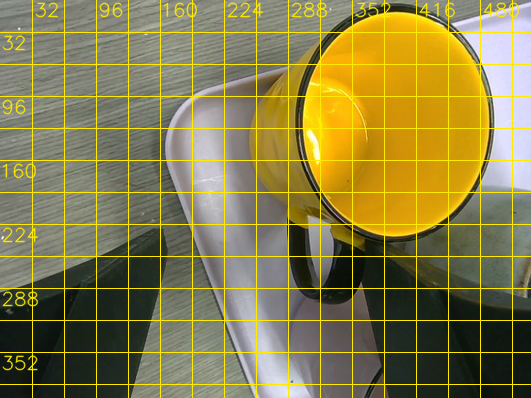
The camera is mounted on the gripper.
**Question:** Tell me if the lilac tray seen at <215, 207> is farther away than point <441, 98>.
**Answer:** Yes

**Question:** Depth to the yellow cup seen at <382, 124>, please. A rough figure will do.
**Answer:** Approximately 19 centimeters

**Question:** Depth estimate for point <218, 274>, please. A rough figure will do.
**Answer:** Approximately 19 centimeters

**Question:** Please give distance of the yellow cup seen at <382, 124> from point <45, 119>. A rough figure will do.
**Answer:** Approximately 18 centimeters

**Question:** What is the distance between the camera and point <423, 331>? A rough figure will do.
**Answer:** Approximately 9 centimeters

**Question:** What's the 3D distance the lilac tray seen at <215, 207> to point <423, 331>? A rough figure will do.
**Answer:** Approximately 13 centimeters

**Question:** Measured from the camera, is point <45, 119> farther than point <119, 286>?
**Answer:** Yes

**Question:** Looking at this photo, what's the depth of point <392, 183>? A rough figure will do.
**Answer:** Approximately 17 centimeters

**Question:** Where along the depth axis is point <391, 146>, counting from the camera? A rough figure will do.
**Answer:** Approximately 18 centimeters

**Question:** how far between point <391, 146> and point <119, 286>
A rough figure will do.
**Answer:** Approximately 15 centimeters

